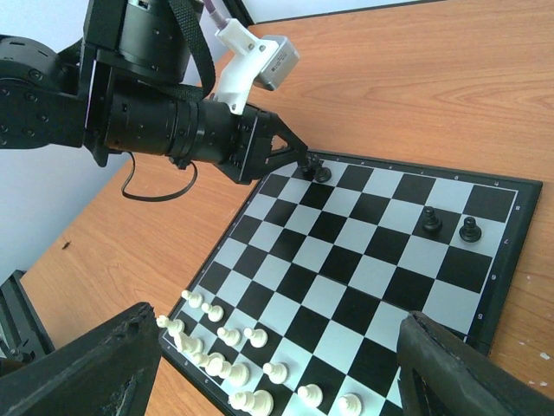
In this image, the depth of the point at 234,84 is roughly 30 cm.
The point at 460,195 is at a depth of 29 cm.
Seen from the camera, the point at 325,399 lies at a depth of 25 cm.
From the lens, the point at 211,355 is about 31 cm away.
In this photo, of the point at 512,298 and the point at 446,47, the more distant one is the point at 446,47.
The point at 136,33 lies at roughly 22 cm from the camera.
